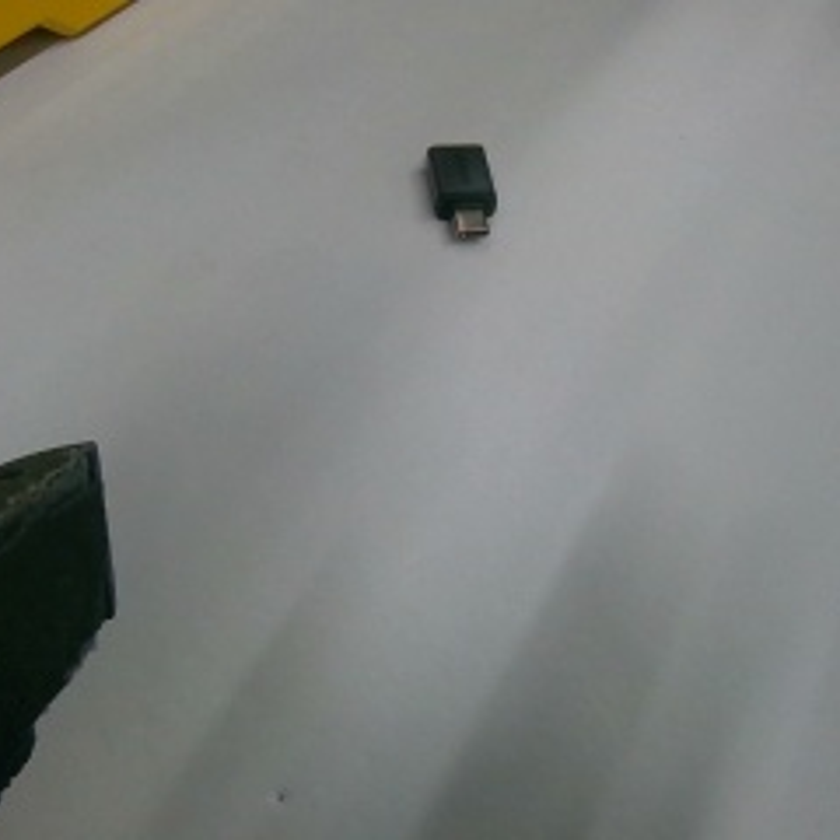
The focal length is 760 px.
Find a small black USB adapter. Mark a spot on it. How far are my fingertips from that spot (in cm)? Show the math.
Where the fingertips would meet: at (478, 470), depth ≈ 11.4 cm
Small black USB adapter: at (460, 183), depth ≈ 18.2 cm
Forward = object depth - fingertip depth = 18.2 - 11.4 = 6.8 cm
Right of the fingertips ≈ 0.2 cm
Down from the fingertips ≈ -6.4 cm
Straight-line distance = √(forward² + right² + down²) = √(6.8² + 0.2² + (-6.4)²) = 9.3 cm
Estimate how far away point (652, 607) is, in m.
0.140
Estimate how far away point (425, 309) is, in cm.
17.1
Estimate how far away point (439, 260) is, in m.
0.179
